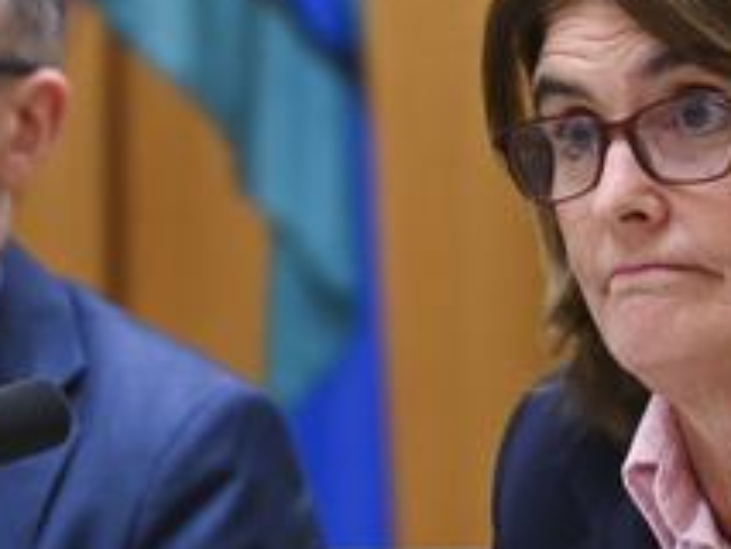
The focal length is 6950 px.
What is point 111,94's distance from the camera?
1190 cm

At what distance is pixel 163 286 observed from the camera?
11.9m

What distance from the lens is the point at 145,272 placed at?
11.9 m

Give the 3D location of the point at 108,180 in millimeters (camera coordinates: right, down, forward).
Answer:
(-440, -161, 11910)

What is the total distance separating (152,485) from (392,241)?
6170 mm

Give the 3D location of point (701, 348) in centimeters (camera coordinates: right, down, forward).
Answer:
(23, 5, 475)

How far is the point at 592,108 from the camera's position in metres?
4.75

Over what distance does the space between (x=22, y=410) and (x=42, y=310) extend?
1.16 m

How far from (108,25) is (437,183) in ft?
2.30

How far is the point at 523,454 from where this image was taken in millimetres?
5205

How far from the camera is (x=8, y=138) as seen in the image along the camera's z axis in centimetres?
608

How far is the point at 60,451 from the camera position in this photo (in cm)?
572

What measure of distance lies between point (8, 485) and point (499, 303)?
20.5ft

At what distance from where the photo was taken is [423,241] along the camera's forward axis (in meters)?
11.8

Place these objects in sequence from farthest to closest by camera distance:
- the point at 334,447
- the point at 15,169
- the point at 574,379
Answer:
1. the point at 334,447
2. the point at 15,169
3. the point at 574,379

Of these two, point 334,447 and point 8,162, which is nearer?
point 8,162

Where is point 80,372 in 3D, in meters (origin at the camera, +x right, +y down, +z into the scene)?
(-0.24, 0.08, 5.84)

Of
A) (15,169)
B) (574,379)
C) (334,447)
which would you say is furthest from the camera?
(334,447)

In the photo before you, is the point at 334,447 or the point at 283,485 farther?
the point at 334,447

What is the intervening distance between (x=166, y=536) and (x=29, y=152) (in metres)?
0.62

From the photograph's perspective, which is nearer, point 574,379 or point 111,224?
point 574,379

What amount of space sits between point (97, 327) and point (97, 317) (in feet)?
0.13

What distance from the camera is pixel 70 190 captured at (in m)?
11.8
